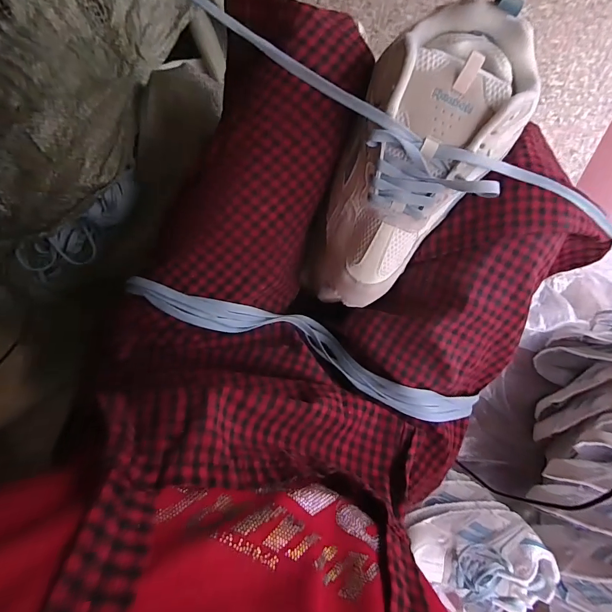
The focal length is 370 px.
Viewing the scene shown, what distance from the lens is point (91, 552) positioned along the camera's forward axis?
15.9 cm

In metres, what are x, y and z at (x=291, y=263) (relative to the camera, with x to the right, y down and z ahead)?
(-0.014, -0.041, 0.367)

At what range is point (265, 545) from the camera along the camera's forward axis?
203 mm

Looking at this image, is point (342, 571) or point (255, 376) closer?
point (342, 571)

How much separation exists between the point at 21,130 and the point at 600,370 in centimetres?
91.3

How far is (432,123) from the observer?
0.271m

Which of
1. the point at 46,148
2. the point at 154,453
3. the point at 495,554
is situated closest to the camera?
the point at 154,453

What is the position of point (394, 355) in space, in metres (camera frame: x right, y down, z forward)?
(0.081, 0.046, 0.346)

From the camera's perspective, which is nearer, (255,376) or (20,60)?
(255,376)

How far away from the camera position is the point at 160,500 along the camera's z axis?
200 mm

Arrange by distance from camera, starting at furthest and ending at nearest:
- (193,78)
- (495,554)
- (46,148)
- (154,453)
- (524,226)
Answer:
(495,554) → (193,78) → (46,148) → (524,226) → (154,453)

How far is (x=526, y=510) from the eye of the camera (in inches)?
30.08

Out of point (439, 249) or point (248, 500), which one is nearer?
point (248, 500)

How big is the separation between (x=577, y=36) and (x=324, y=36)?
2.713 feet

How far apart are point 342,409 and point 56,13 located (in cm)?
52.7

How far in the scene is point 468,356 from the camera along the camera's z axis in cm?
34.1

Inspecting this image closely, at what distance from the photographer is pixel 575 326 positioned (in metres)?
0.730

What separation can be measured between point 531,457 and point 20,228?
35.87 inches

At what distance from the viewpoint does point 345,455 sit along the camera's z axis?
0.317m

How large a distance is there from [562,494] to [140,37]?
2.923ft

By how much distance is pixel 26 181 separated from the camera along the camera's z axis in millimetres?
402

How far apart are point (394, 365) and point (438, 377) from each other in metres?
0.042

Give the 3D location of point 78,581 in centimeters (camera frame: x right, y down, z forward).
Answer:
(-9.2, 11.1, 15.1)
